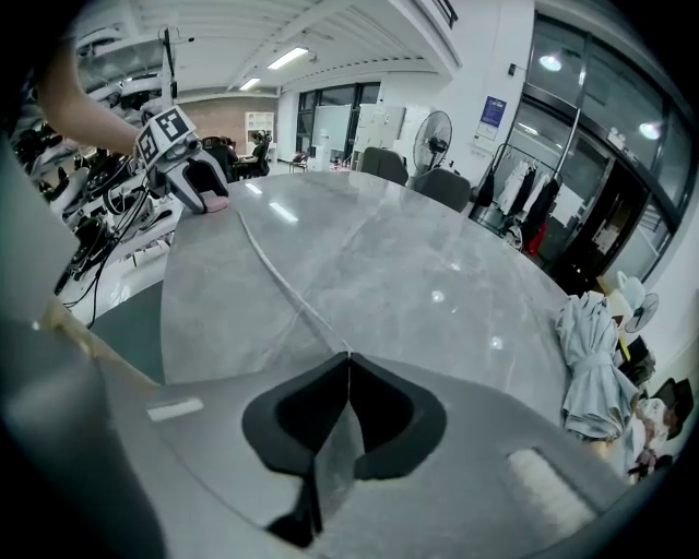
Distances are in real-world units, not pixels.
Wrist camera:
Please compute the straight-line distance between the spot at (353,282) and the spot at (237,257). Roughly is fine.
14 centimeters
Where in the image can you see any tape?
(273,271)
